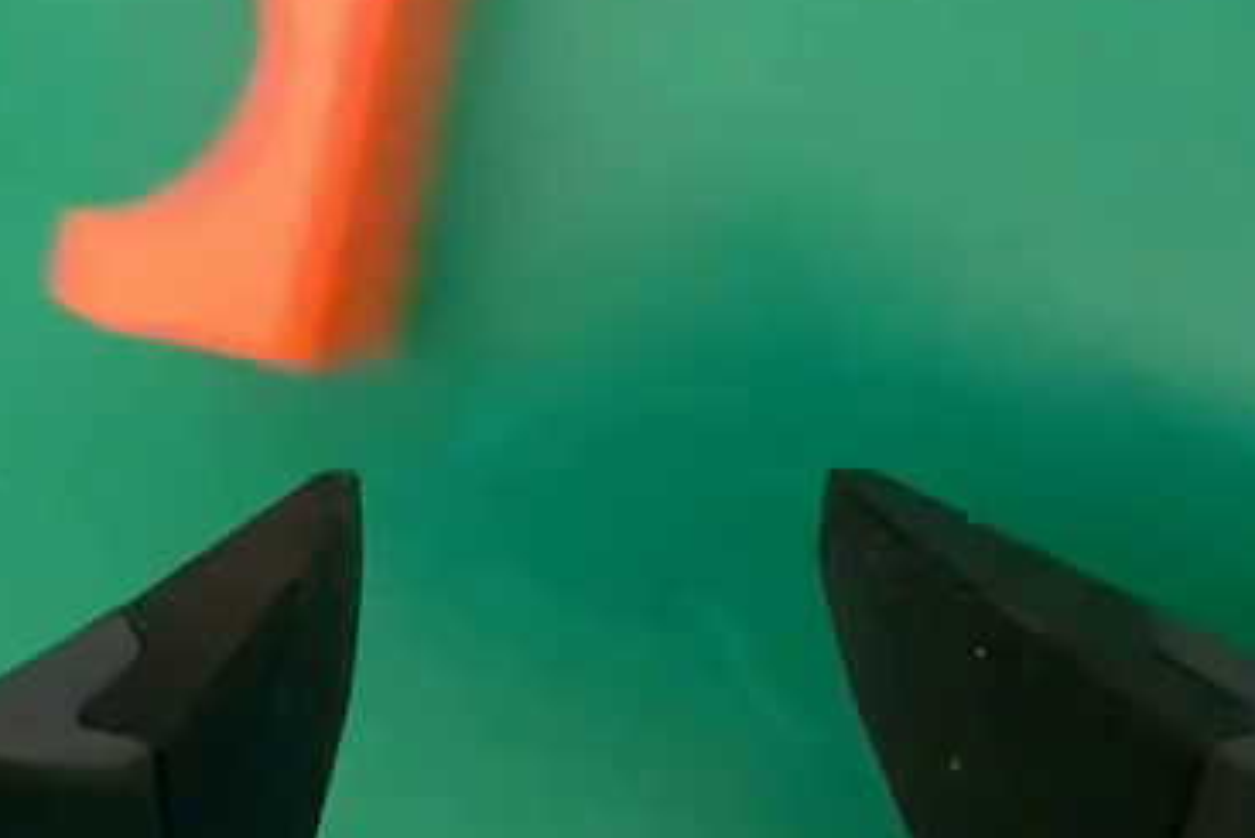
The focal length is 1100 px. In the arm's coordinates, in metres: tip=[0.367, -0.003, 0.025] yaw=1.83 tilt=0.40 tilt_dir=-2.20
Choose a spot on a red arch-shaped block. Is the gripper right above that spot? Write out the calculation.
Red arch-shaped block: at (278, 59)
Going straight down, the gripper lands at: (629, 455)
Offset right in the image ≈ -0.033 m
Offset up in the image ≈ 0.046 m
Image right, in the arm's axes = (cos(yaw), sin(yaw)) = (cos(1.83), sin(1.83)) = (-0.256, 0.967)
Image up, in the arm's axes = (-sin(yaw), cos(yaw)) = (-0.967, -0.256)
Move = offset right × image right + offset up × image up = -0.033 × (-0.256, 0.967) + 0.046 × (-0.967, -0.256) = (-0.036, -0.044) m
Target = tip + move = (0.367, -0.003) + (-0.036, -0.044) = (0.331, -0.047) m
Length of the move = √((-0.036)² + (-0.044)²) = 0.057 m
Lined up (within 0.02 m)? 0.057 ≥ 0.02, so no
